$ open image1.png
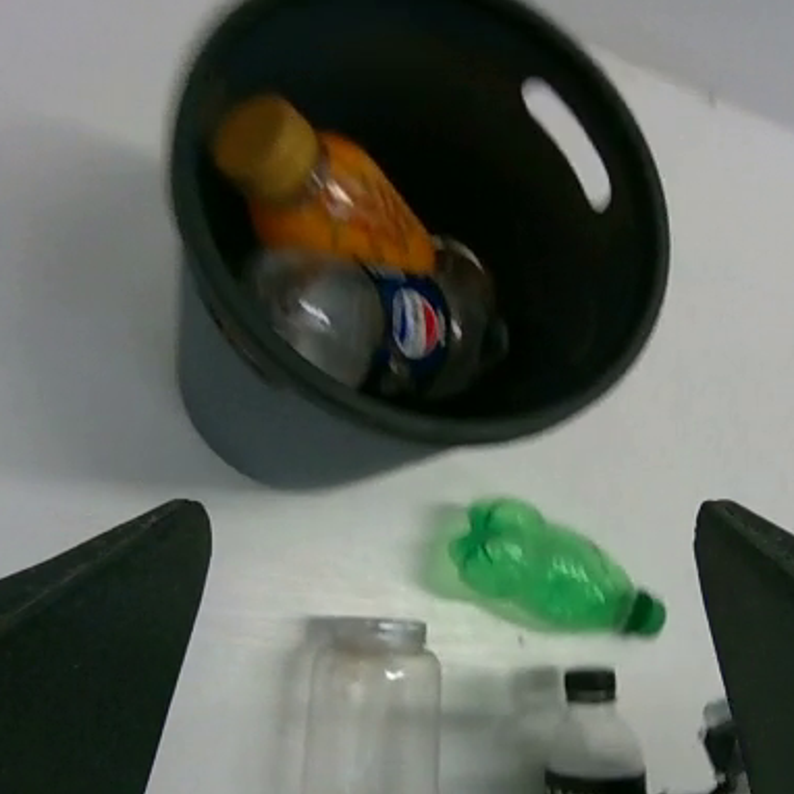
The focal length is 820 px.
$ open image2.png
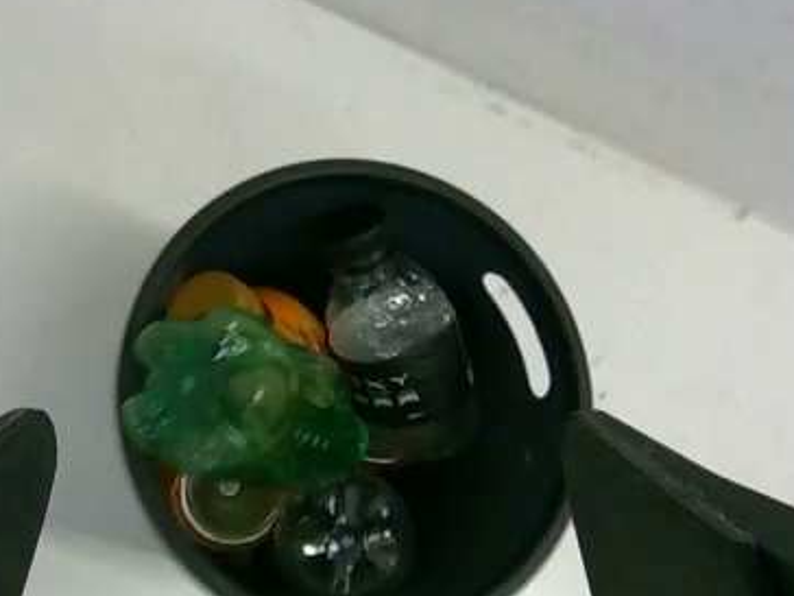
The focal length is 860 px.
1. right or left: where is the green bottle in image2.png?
left
